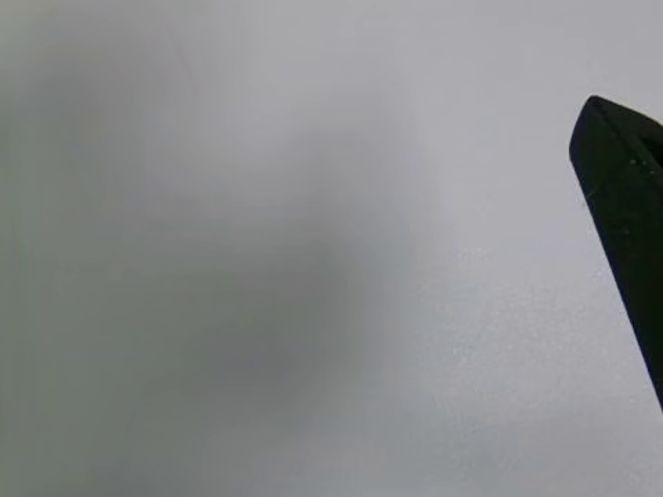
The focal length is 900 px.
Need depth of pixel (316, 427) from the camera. 23.6 cm
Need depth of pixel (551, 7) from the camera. 25.1 cm
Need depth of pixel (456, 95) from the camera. 24.8 cm
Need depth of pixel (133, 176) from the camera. 24.5 cm
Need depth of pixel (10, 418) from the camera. 23.6 cm
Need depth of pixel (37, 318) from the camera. 23.9 cm
